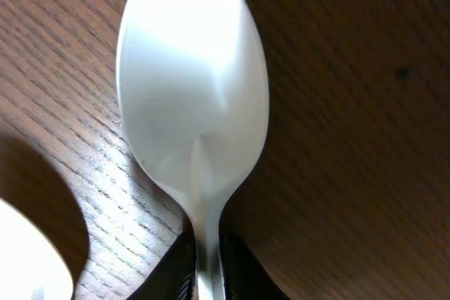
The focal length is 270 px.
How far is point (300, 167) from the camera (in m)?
0.086
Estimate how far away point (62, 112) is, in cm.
8.1
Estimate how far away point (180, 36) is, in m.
0.070
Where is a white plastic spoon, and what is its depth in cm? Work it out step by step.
Position in the image: (193, 90)
Endpoints: (132, 150), (261, 150)
Span in pixels = 261 - 132 = 129 px
Real span ≈ 3.8 cm
Distance from the camera = focal length × real span / span in pixels = 270 × 3.8 / 129 = 8.0 cm
